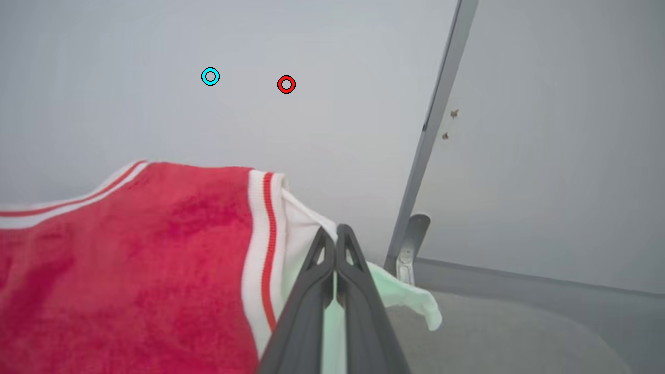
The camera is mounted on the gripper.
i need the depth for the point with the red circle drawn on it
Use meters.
Approximately 0.298 meters.
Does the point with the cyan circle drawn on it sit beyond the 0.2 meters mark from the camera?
yes
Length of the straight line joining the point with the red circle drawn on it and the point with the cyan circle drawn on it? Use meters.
0.089 meters
